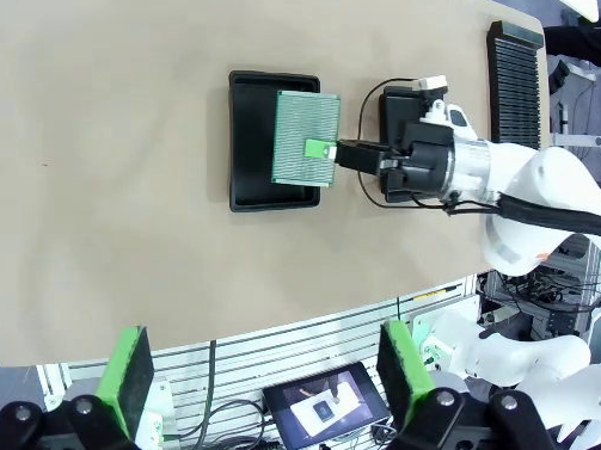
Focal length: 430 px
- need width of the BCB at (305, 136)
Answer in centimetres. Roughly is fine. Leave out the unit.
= 8
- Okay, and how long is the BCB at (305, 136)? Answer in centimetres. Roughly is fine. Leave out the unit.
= 12
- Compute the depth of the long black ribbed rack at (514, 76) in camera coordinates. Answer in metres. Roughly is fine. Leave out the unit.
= 0.80
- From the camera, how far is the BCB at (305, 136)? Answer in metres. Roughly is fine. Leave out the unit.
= 0.54
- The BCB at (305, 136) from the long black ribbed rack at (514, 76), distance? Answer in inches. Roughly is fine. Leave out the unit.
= 23
